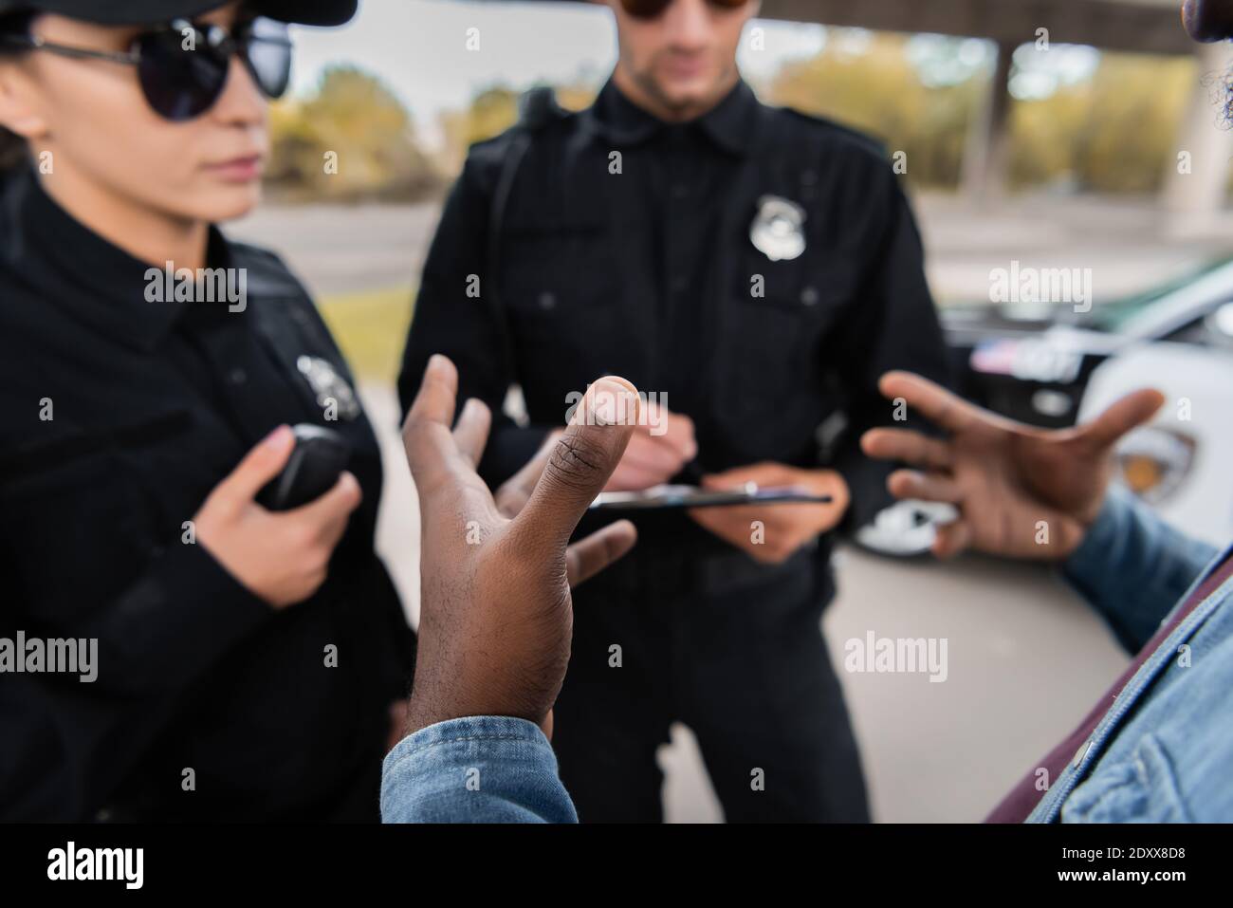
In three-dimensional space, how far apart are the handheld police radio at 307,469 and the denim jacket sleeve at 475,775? 0.410m
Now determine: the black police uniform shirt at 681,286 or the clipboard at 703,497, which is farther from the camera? the black police uniform shirt
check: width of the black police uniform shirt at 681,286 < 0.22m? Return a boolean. false
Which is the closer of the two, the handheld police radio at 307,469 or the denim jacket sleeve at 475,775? the denim jacket sleeve
